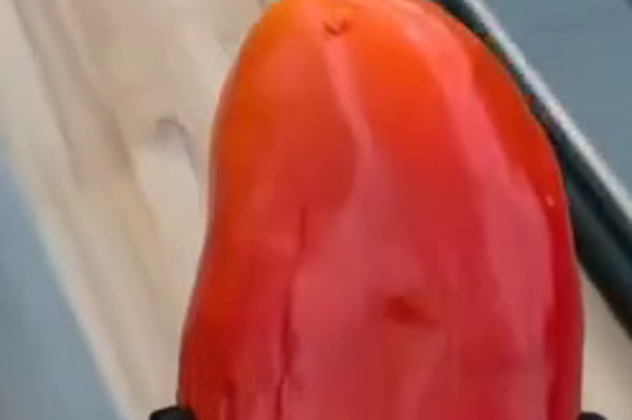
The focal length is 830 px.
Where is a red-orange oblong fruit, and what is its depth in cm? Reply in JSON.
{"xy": [386, 350], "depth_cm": 9.0}
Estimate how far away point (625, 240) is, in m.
0.337
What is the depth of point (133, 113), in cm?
37.4
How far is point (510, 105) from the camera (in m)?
0.101
